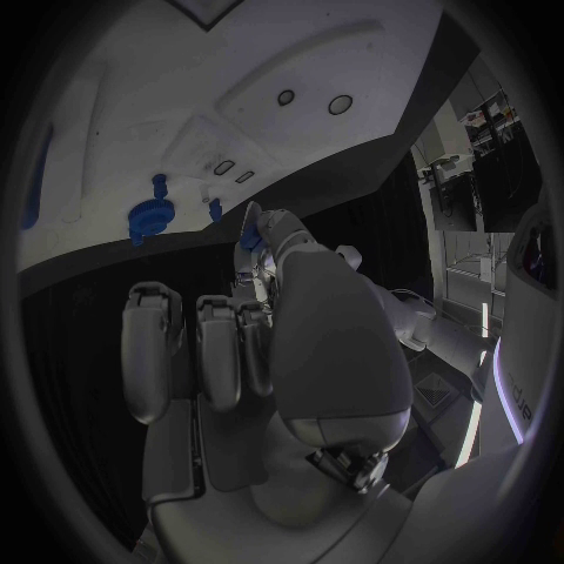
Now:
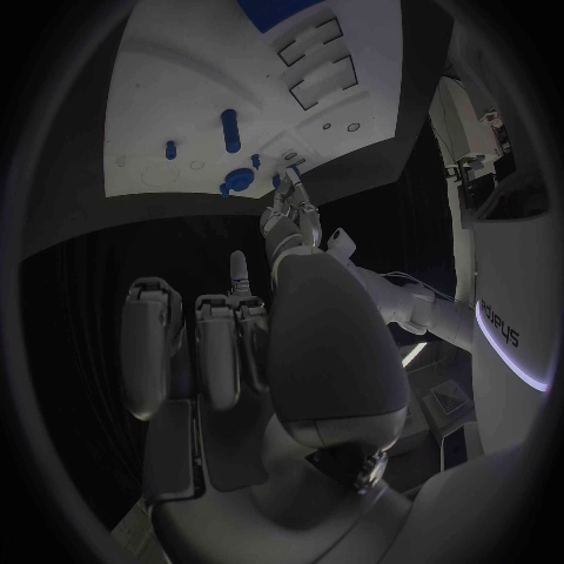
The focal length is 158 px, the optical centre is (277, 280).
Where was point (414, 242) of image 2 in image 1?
[388, 251]
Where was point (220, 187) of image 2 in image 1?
[128, 231]
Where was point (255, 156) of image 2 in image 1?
[159, 179]
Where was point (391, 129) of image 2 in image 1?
[393, 122]
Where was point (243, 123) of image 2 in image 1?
[75, 126]
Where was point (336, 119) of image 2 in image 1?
[307, 83]
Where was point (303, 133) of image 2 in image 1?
[236, 116]
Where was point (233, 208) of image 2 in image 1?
[171, 245]
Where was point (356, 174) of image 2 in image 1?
[330, 187]
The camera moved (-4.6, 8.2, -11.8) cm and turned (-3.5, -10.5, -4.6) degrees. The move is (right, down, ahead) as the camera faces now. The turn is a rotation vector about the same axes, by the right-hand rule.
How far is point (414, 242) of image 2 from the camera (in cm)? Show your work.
In image 1: (388, 251)
Lens distortion: too large to triangulate
Depth ≈ 97.1 cm
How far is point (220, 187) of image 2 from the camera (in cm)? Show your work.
In image 1: (128, 231)
Lens distortion: too large to triangulate
Depth ≈ 30.7 cm
